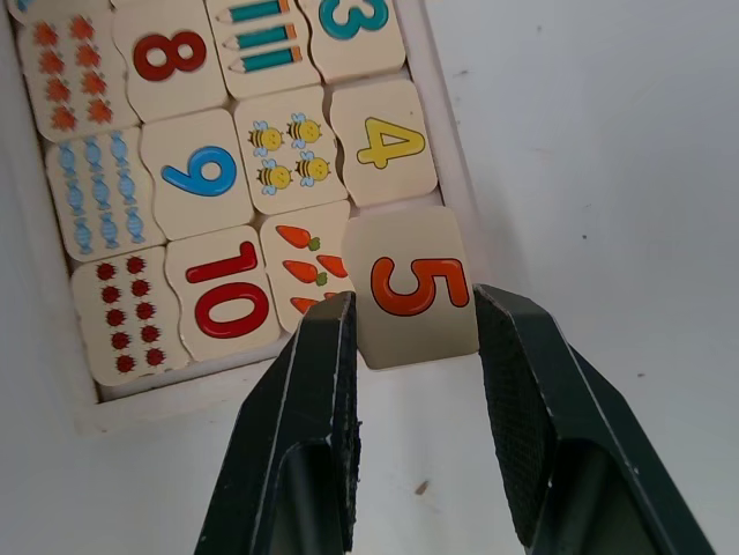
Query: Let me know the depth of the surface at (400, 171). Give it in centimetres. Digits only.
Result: 13.8
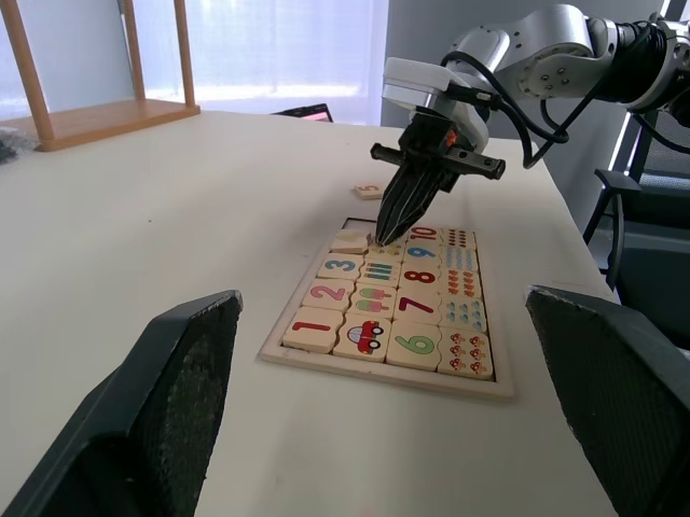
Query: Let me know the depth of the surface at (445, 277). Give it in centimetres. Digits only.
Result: 29.9
